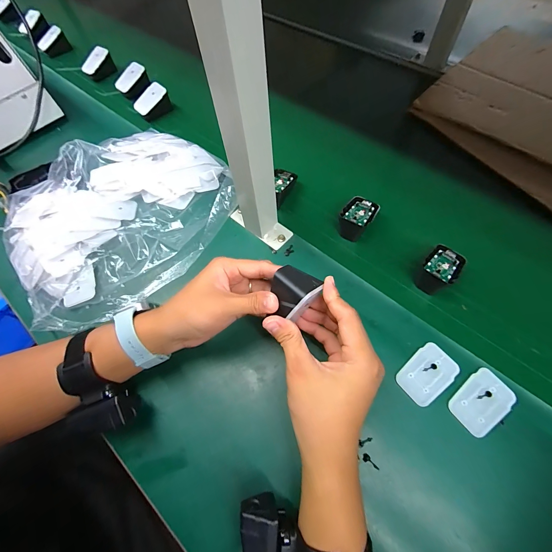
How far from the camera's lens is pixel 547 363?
1.098 ft

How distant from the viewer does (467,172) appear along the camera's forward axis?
1.531 ft

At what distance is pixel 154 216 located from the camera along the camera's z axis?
0.445m

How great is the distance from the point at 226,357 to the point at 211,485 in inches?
5.14

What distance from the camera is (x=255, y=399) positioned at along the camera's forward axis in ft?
1.073

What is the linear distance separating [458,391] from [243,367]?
0.246 m

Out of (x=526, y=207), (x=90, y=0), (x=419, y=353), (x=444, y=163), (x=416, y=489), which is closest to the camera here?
(x=416, y=489)

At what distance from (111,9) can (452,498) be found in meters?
2.548

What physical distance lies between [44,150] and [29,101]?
8.4cm

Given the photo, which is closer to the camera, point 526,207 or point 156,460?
point 156,460

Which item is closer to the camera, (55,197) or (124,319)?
(124,319)

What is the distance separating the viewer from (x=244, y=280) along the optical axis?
31.4cm

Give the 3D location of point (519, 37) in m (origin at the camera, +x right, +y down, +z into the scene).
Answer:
(0.530, -0.518, 0.614)

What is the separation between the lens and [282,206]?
45.9cm

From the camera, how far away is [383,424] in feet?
1.011

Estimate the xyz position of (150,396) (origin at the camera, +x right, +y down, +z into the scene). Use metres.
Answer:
(-0.149, 0.142, 0.334)

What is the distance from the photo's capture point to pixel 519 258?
389mm

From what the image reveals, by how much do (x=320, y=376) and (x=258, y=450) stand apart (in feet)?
0.466

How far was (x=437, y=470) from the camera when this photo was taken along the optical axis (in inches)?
11.28

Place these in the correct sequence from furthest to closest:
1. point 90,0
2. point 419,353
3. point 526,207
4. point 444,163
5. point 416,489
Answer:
1. point 90,0
2. point 444,163
3. point 526,207
4. point 419,353
5. point 416,489

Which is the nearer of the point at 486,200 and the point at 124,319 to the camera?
the point at 124,319

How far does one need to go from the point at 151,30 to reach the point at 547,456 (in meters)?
2.617

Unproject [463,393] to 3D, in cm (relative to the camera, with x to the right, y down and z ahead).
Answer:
(20.9, 13.1, 31.4)
